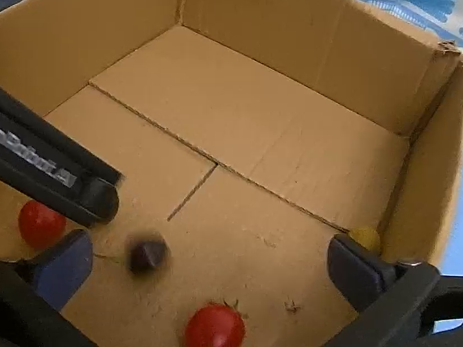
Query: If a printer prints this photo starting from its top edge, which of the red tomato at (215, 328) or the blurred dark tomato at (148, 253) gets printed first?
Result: the blurred dark tomato
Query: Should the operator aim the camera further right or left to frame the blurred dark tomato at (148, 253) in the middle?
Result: left
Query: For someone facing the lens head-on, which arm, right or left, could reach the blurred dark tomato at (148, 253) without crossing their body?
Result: right
